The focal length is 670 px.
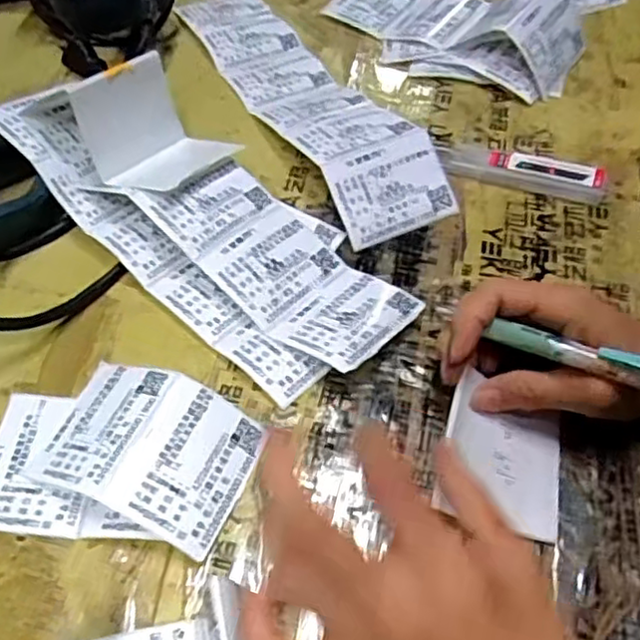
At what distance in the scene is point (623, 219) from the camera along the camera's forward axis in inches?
18.96

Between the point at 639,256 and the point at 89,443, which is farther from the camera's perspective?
the point at 639,256

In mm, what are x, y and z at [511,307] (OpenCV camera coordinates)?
(97, -6, 350)

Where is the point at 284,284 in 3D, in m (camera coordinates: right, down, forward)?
(-0.023, -0.022, 0.423)

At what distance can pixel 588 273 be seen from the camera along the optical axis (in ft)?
1.474

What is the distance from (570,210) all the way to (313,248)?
0.600ft

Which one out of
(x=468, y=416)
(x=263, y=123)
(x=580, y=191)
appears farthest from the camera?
(x=263, y=123)

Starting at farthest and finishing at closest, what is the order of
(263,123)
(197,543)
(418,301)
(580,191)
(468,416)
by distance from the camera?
(263,123) → (580,191) → (418,301) → (468,416) → (197,543)

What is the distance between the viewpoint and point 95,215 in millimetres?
452

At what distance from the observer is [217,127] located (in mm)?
549

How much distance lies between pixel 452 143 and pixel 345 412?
254 mm

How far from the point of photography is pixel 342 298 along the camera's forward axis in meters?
0.420

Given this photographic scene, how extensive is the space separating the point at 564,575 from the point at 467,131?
342mm

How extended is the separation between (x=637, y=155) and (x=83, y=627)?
0.487 m

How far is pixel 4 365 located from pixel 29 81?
344 millimetres

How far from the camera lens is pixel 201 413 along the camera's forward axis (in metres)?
0.353

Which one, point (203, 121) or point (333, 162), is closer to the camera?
point (333, 162)

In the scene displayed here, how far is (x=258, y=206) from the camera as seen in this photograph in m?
0.452

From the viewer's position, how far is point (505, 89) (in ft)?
1.858

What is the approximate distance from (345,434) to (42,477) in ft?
0.544

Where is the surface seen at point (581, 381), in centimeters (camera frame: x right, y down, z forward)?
(12.9, 3.1, 34.2)

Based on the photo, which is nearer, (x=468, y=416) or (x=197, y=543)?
(x=197, y=543)

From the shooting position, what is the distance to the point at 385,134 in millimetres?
482
